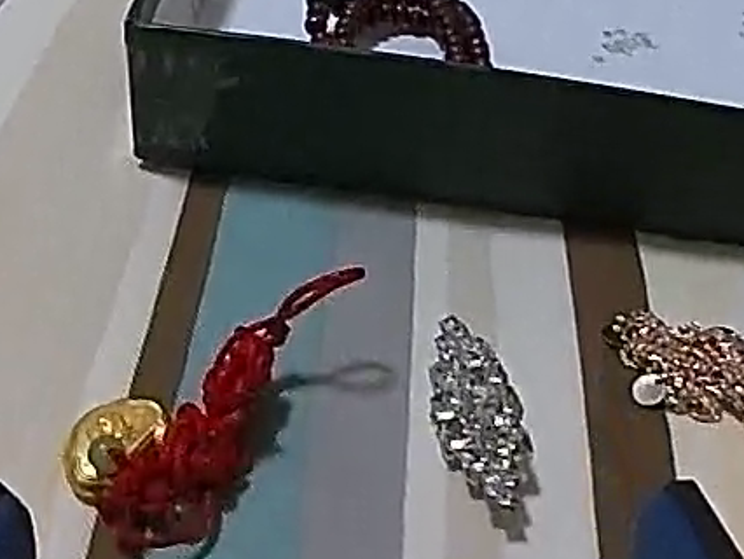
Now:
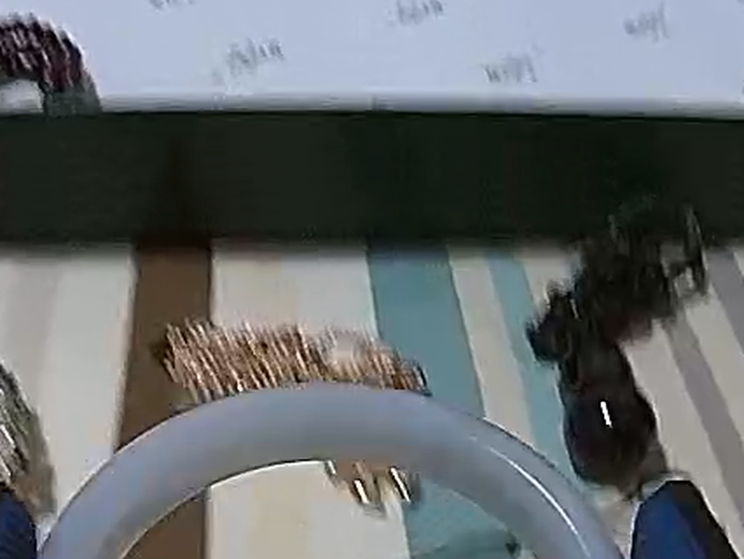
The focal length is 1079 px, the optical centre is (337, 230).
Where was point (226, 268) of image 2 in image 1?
[652, 260]
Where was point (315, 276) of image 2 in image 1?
[732, 279]
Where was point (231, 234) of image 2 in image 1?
[656, 226]
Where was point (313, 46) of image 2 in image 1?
[678, 42]
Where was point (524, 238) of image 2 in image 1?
out of view
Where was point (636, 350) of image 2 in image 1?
out of view
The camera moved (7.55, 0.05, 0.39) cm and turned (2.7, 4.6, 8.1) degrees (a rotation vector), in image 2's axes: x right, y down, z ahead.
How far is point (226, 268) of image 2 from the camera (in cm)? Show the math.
Match in image 1: (652, 260)
Lens distortion: too large to triangulate
Estimated depth: about 23.0 cm
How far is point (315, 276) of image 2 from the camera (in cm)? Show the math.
Match in image 1: (732, 279)
Lens distortion: too large to triangulate
Estimated depth: about 22.9 cm
